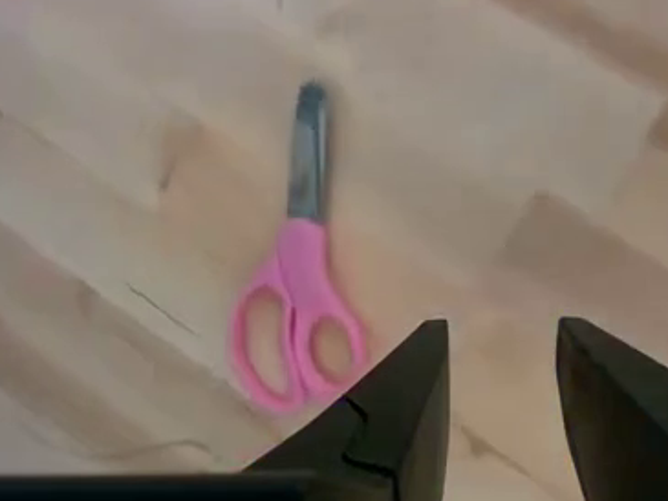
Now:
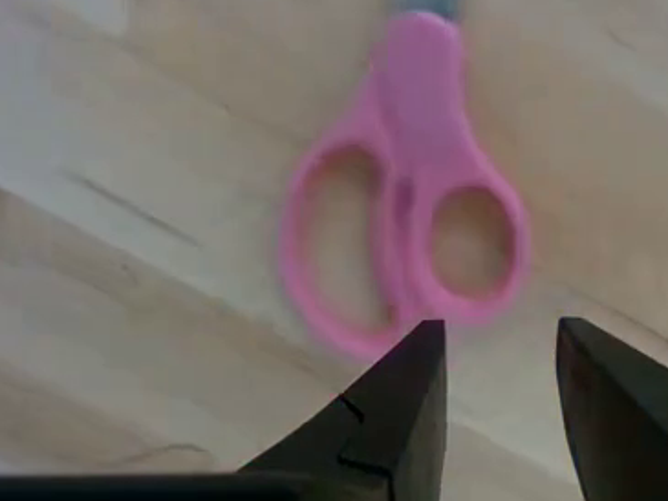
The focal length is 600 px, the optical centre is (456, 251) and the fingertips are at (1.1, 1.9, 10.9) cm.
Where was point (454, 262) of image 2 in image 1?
[331, 361]
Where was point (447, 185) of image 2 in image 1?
[318, 314]
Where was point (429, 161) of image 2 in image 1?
[306, 300]
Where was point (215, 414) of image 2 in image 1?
[199, 437]
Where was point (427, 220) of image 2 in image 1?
[306, 333]
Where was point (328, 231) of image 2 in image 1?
[260, 335]
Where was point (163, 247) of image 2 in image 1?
[174, 333]
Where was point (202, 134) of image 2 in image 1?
[194, 271]
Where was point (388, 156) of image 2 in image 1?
[286, 295]
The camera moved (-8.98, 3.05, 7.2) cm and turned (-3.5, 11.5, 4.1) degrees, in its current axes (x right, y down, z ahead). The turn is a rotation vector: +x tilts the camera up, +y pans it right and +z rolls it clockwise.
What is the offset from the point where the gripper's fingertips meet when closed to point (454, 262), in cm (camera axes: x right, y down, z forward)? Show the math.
In image 1: (331, 361)
Lens distortion: small
Corrected for the turn = (331, 361) rotated by (3.5, -11.5, -4.1) degrees = (208, 343)
Parallax in x = 208 − 454 = -246 px
Pixels from centre = 208 − 456 = -248 px
Depth = (focal length × move right − pixels from centre × move ahead) ÷ parallax = (600 × (-8.98) − (-248) × 7.2) ÷ (-246) = (-5388 − (-1785.6)) ÷ (-246) = -3602.4 ÷ (-246) = 14.6 cm
Right of the camera = (x − centre x) × depth ÷ focal length = (454 − 456) × 14.6 ÷ 600 = 0.0 cm
Down from the camera = (y − centre y) × depth ÷ focal length = (262 − 251) × 14.6 ÷ 600 = 0.3 cm
From the fingertips = (right, down, depth) − fingertips = (0.0, 0.3, 14.6) − (1.1, 1.9, 10.9) = (-1.1, -1.6, 3.7) cm
Between the fingers? no
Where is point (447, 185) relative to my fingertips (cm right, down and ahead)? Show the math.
In image 1: (318, 314)
Lens distortion: small
Corrected for the turn = (318, 314) rotated by (3.5, -11.5, -4.1) degrees = (188, 295)
Parallax in x = 188 − 447 = -259 px
Pixels from centre = 188 − 456 = -268 px
Depth = (focal length × move right − pixels from centre × move ahead) ÷ parallax = (600 × (-8.98) − (-268) × 7.2) ÷ (-259) = (-5388 − (-1929.6)) ÷ (-259) = -3458.4 ÷ (-259) = 13.4 cm
Right of the camera = (x − centre x) × depth ÷ focal length = (447 − 456) × 13.4 ÷ 600 = -0.2 cm
Down from the camera = (y − centre y) × depth ÷ focal length = (185 − 251) × 13.4 ÷ 600 = -1.5 cm
From the fingertips = (right, down, depth) − fingertips = (-0.2, -1.5, 13.4) − (1.1, 1.9, 10.9) = (-1.3, -3.4, 2.5) cm
Between the fingers? no
